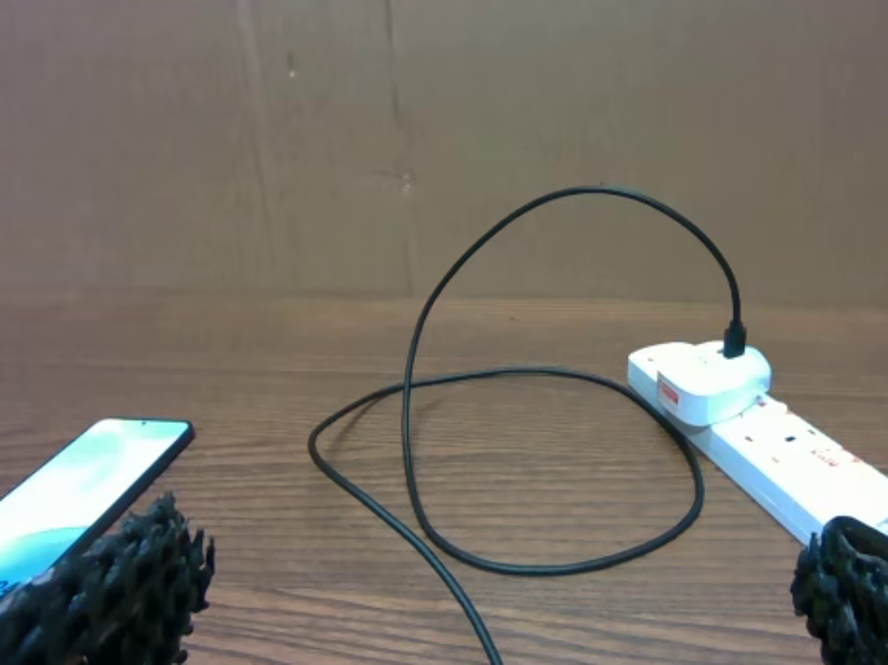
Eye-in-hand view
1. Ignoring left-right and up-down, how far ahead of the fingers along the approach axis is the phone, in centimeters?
20 cm
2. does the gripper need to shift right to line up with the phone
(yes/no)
no
